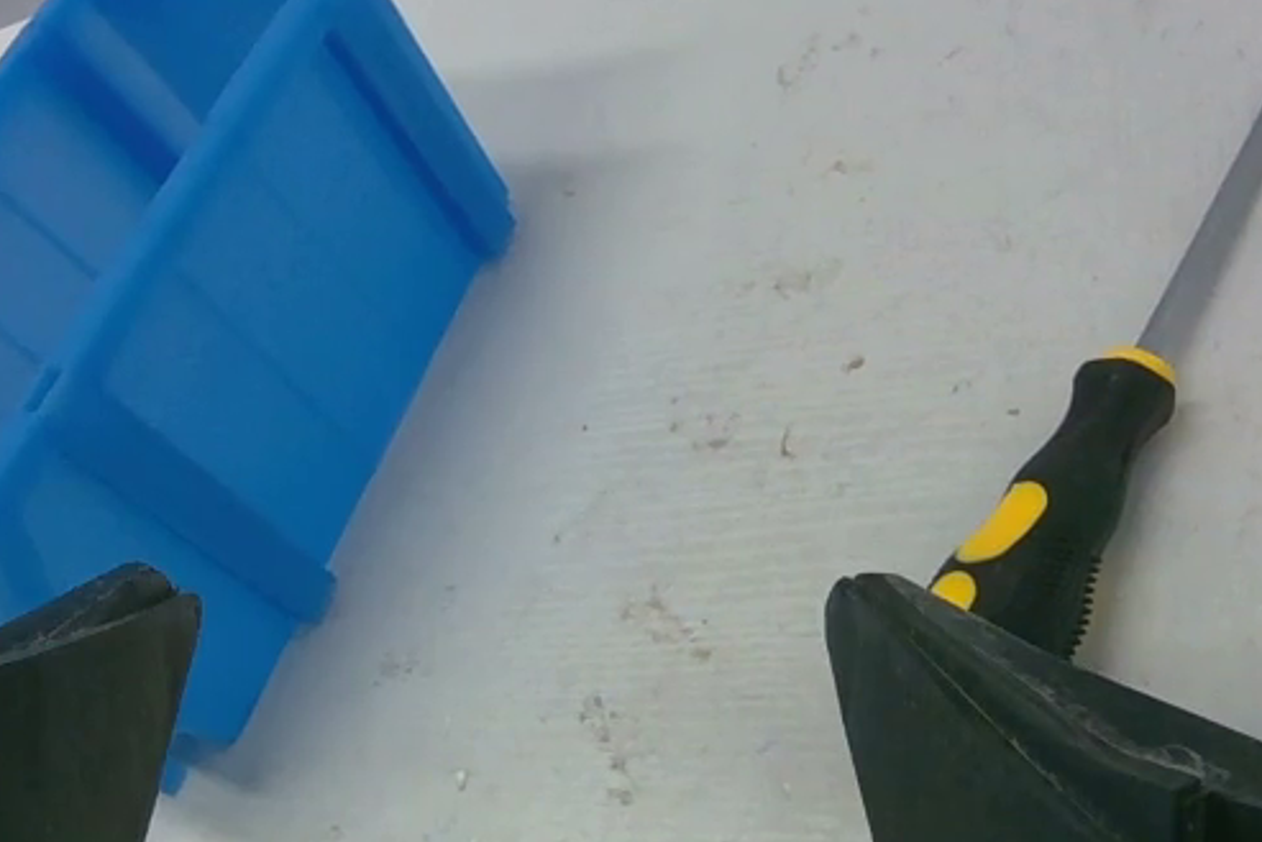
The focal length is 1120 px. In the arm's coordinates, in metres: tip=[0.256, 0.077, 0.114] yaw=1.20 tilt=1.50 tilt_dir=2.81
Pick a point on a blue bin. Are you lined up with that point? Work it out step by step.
Blue bin: pixel (85, 380)
Spot straight below the gripper: (763, 835)
Gap right in the image ≈ -0.114 m
Gap up in the image ≈ 0.089 m
Image right, in the arm's axes = (cos(yaw), sin(yaw)) = (cos(1.20), sin(1.20)) = (0.362, 0.932)
Image up, in the arm's axes = (-sin(yaw), cos(yaw)) = (-0.932, 0.362)
Move = gap right × image right + gap up × image up = -0.114 × (0.362, 0.932) + 0.089 × (-0.932, 0.362) = (-0.124, -0.074) m
Target = tip + move = (0.256, 0.077) + (-0.124, -0.074) = (0.132, 0.003) m
Distance to move = √((-0.124)² + (-0.074)²) = 0.144 m
Lined up (within 0.02 m)? 0.144 ≥ 0.02, so no
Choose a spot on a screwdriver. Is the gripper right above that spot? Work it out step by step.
Screwdriver: pixel (1020, 571)
Spot straight below the gripper: (763, 835)
Gap right in the image ≈ 0.063 m
Gap up in the image ≈ 0.035 m
Image right, in the arm's axes = (cos(yaw), sin(yaw)) = (cos(1.20), sin(1.20)) = (0.362, 0.932)
Image up, in the arm's axes = (-sin(yaw), cos(yaw)) = (-0.932, 0.362)
Move = gap right × image right + gap up × image up = 0.063 × (0.362, 0.932) + 0.035 × (-0.932, 0.362) = (-0.010, 0.071) m
Target = tip + move = (0.256, 0.077) + (-0.010, 0.071) = (0.246, 0.148) m
Distance to move = √((-0.010)² + 0.071²) = 0.072 m
Lined up (within 0.02 m)? 0.072 ≥ 0.02, so no
